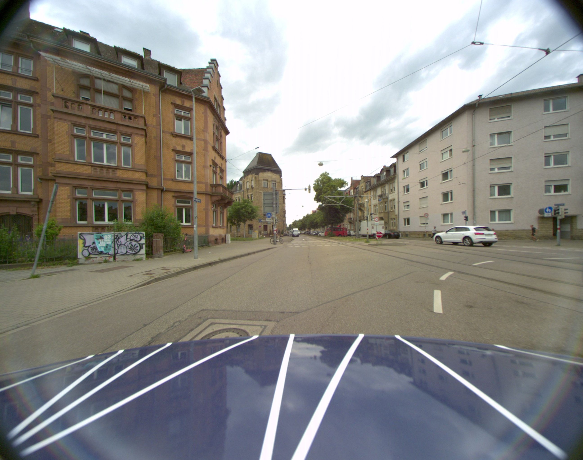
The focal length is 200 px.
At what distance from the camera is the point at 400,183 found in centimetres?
3806

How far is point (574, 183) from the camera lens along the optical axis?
69.3ft

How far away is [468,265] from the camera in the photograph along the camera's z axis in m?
8.82

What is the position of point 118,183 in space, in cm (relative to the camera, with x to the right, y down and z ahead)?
(-1116, -311, 1313)

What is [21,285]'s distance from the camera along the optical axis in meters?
6.12

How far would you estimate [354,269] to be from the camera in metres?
8.56

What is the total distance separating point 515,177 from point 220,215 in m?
32.2

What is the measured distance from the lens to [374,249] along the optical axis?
16.7m

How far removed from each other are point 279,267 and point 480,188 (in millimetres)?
27171

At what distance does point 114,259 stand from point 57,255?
211cm

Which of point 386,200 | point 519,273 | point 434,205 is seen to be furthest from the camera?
point 386,200

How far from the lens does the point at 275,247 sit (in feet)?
62.5

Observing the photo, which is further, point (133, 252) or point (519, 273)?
point (133, 252)

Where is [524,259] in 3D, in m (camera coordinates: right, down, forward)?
(11.56, 1.33, 10.19)

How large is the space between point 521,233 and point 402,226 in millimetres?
15777

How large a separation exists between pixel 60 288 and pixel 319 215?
45812 mm

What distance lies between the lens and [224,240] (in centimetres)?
2188

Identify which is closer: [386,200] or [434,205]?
[434,205]

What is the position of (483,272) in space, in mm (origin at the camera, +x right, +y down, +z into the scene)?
(7068, 1491, 7574)

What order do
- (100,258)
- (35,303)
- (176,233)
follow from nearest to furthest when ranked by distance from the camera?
(35,303) → (100,258) → (176,233)

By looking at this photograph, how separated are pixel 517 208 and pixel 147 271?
112ft

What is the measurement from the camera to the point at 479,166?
77.2 feet

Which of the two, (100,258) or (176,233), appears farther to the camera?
(176,233)
